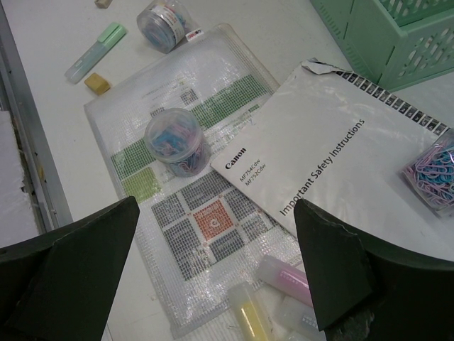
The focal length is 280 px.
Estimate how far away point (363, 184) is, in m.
0.272
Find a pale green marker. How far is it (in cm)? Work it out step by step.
Location: (115, 31)
Opposite edges: (68, 79), (121, 25)
Span in the image = √((121 − 68)² + (79 − 25)²) = 76 px
Actual span ≈ 11.8 cm
Distance from the camera = focal length × actual span / span in the image = 280 × 11.8 / 76 = 43.5 cm
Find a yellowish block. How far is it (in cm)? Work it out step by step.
Location: (95, 82)
Opposite edges: (91, 90), (103, 78)
Span in the image = √((103 − 91)² + (90 − 78)²) = 17 px
Actual span ≈ 2.4 cm
Distance from the camera = focal length × actual span / span in the image = 280 × 2.4 / 17 = 39.5 cm
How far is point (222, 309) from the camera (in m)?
0.263
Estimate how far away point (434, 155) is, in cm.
22.6
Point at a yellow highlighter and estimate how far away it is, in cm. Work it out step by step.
Location: (252, 321)
Opposite edges: (237, 320), (261, 310)
Span in the image = √((261 − 237)² + (320 − 310)²) = 26 px
Actual span ≈ 2.3 cm
Distance from the camera = focal length × actual span / span in the image = 280 × 2.3 / 26 = 24.8 cm
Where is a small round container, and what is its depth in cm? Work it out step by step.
Location: (175, 141)
Opposite edges: (161, 112), (192, 175)
Span in the image = √((192 − 161)² + (175 − 112)²) = 70 px
Actual span ≈ 7.6 cm
Distance from the camera = focal length × actual span / span in the image = 280 × 7.6 / 70 = 30.4 cm
